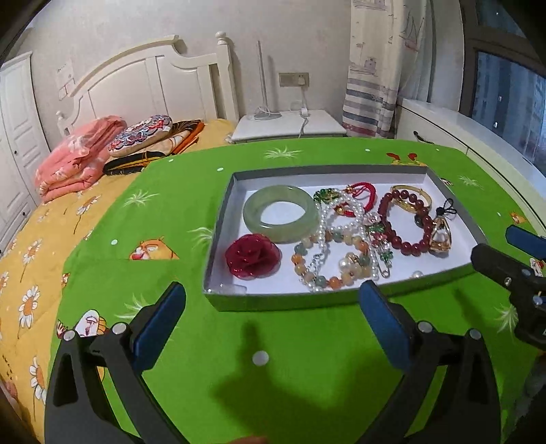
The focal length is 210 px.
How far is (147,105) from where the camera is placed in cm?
101.0

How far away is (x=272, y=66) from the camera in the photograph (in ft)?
3.13

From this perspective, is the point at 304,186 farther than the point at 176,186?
No

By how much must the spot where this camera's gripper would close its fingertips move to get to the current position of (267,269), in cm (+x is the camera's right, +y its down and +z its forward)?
(-0.4, 0.4, 5.2)

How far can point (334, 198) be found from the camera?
0.24 meters

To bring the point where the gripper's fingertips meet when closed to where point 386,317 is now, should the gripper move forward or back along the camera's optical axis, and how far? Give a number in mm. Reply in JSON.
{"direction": "back", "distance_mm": 52}

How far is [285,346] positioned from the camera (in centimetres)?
13.8

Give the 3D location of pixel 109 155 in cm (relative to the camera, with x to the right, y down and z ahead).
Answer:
(-89.2, -37.5, 84.8)

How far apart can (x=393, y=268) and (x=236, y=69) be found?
1259 mm

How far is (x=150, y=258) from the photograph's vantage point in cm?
20.9

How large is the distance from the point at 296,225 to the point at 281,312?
83mm

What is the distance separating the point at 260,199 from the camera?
246mm

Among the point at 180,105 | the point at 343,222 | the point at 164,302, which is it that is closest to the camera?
the point at 164,302

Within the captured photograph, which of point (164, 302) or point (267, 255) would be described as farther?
point (267, 255)

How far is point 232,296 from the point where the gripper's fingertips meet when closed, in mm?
34

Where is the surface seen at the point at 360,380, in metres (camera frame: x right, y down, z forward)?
(0.063, 0.112, 0.111)

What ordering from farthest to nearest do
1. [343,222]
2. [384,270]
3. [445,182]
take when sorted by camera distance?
1. [445,182]
2. [343,222]
3. [384,270]

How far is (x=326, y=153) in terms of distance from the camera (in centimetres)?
34.9

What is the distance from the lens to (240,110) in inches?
44.89

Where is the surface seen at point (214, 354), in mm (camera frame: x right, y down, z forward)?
(-45, 100, 136)

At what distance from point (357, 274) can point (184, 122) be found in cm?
117.9

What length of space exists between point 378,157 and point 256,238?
0.936 ft

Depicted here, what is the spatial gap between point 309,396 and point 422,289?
13.5 cm

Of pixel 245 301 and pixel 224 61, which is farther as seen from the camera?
pixel 224 61

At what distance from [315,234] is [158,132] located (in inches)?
36.71

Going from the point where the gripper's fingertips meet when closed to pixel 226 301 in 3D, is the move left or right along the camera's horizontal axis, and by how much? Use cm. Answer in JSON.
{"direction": "left", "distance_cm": 3.4}

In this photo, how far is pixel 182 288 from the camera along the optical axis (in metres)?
0.11
